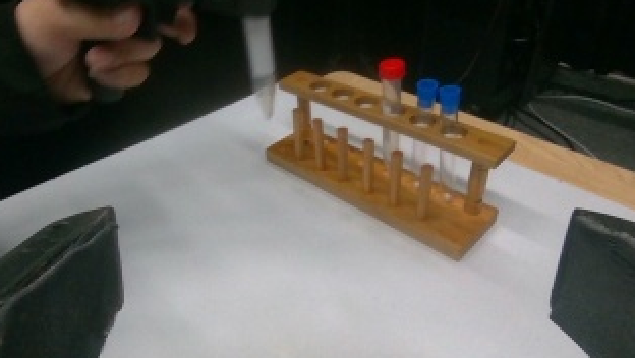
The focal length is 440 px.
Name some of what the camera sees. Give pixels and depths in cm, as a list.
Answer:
- held tube (259, 55): 27.6 cm

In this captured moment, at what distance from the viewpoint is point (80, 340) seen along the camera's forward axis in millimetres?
71

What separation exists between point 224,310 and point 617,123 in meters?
1.874

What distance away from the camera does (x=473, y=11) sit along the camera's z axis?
1.466 m

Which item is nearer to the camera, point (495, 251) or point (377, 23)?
point (495, 251)

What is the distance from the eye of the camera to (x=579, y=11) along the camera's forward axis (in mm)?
1922

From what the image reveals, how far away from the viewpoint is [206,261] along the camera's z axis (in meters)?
0.381

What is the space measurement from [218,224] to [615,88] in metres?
2.072

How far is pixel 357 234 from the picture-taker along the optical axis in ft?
1.321

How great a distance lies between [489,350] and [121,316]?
0.902ft

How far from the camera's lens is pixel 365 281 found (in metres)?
0.359

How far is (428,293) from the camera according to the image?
1.139ft

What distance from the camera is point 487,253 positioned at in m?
0.380

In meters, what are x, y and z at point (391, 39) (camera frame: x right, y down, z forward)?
(0.269, -0.509, 1.663)

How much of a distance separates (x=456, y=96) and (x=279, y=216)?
19.0 cm

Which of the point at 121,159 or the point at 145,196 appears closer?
the point at 145,196

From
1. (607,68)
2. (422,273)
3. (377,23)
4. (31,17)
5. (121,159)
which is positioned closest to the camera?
(31,17)

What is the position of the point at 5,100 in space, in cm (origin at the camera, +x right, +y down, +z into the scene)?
(-20.3, -5.1, 27.7)
